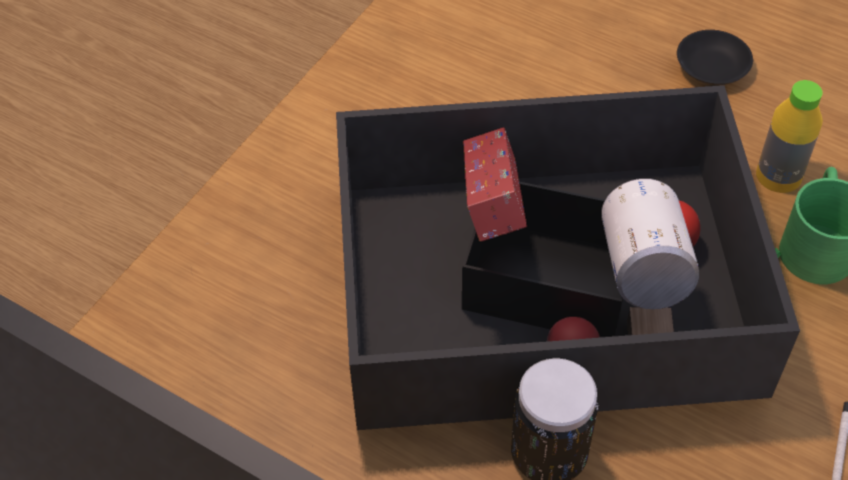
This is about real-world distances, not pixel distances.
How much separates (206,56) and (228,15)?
0.451ft

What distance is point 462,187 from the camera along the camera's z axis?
136.2cm

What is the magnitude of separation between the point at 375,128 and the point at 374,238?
0.119 meters

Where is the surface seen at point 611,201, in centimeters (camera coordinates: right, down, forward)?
(17.7, -3.6, 118.2)

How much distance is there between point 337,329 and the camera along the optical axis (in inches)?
49.54

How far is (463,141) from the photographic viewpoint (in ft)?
4.306

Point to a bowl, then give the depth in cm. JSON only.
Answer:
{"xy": [714, 57], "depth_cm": 147.5}

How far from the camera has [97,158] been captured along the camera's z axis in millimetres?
2640

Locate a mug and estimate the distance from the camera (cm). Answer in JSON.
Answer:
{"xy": [811, 245], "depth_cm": 124.4}

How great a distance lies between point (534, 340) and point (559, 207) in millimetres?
141

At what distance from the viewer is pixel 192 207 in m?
1.354

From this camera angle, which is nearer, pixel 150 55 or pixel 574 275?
pixel 574 275

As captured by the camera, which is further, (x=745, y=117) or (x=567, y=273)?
(x=745, y=117)

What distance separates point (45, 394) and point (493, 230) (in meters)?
0.421

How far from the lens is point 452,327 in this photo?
4.116ft

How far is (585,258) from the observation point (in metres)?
1.300

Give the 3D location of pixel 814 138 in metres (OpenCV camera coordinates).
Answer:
(0.403, -0.105, 1.293)

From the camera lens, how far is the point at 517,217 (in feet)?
3.672

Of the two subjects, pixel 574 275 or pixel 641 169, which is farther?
pixel 641 169
